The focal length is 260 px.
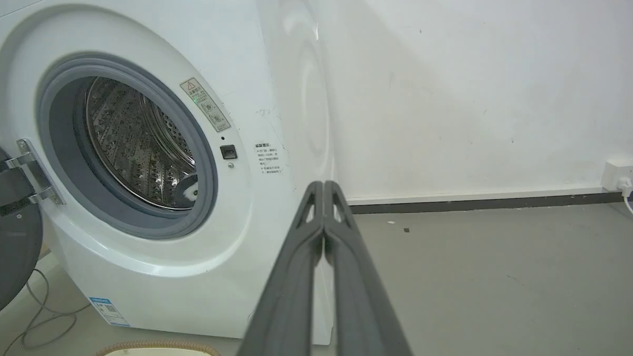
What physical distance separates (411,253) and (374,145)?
36.7 centimetres

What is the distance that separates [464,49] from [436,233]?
0.57 meters

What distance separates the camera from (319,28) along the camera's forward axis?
0.74 m

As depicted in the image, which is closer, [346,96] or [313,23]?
[313,23]

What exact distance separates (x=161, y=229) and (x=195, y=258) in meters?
0.09

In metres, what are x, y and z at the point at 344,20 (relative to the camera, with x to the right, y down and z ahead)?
(0.080, -0.447, 0.720)

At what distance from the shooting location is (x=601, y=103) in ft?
2.33

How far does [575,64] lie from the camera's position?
0.68 m

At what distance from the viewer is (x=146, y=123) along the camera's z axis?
2.240 feet

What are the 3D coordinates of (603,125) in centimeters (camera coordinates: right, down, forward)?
(87.3, -15.8, 73.6)

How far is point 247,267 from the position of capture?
1.570ft

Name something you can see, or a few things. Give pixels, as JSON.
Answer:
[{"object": "white cable", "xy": [626, 191]}]

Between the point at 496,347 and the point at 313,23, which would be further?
the point at 313,23

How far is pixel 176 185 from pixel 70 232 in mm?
230

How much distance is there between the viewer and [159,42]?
13.09 inches

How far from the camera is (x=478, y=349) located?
52.6 cm

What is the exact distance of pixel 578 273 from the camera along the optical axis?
24.98 inches

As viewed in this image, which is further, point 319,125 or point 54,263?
point 54,263
